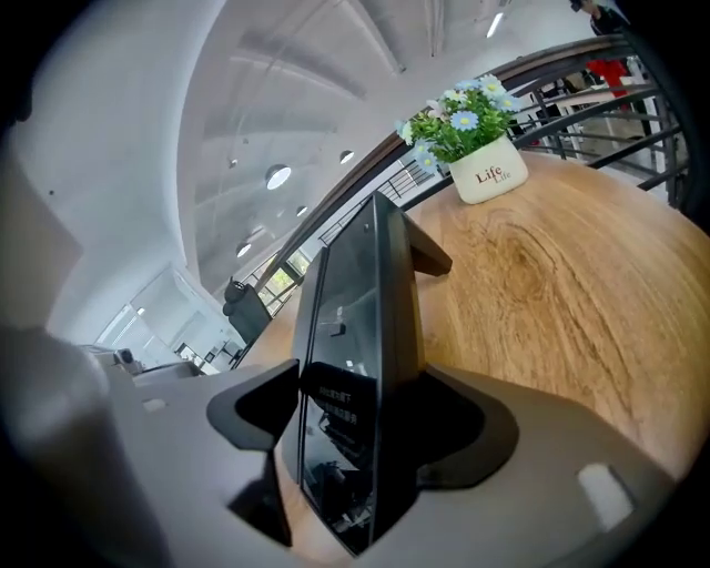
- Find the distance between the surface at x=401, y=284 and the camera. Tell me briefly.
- 10.6cm.
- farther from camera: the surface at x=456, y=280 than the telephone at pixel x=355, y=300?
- Yep
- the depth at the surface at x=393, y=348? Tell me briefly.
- 9.0cm, roughly.
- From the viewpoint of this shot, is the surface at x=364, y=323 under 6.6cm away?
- Nope
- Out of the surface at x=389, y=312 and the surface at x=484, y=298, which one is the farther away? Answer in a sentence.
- The surface at x=484, y=298 is further away.
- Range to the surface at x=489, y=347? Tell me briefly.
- Maybe 9.2cm.
